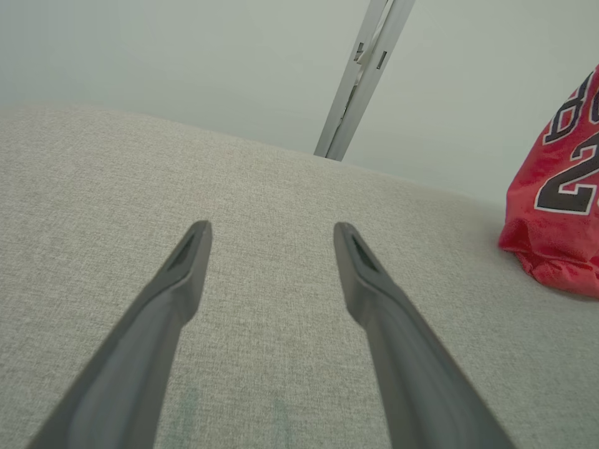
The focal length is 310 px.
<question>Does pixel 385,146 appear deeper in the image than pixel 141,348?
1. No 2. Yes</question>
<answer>2.</answer>
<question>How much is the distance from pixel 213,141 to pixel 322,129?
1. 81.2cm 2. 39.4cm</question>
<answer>2.</answer>
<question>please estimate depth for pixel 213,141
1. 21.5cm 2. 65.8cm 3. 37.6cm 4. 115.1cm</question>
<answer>3.</answer>
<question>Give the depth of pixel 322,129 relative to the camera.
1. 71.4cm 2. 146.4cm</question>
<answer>1.</answer>
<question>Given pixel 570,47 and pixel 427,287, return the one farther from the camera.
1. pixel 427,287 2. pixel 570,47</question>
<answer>2.</answer>
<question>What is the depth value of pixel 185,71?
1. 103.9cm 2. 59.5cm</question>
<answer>2.</answer>
